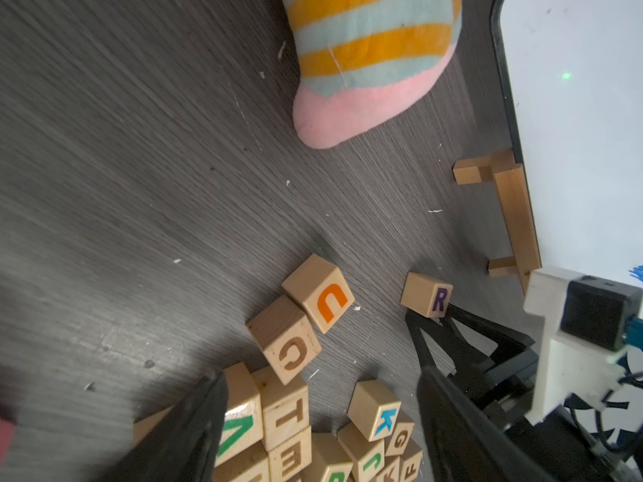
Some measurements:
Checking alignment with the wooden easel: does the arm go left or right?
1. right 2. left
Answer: 1
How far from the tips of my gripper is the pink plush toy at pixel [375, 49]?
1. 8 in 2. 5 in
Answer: 2
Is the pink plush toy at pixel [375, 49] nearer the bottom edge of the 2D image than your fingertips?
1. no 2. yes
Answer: 1
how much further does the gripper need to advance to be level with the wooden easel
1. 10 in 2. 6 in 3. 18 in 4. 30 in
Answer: 2
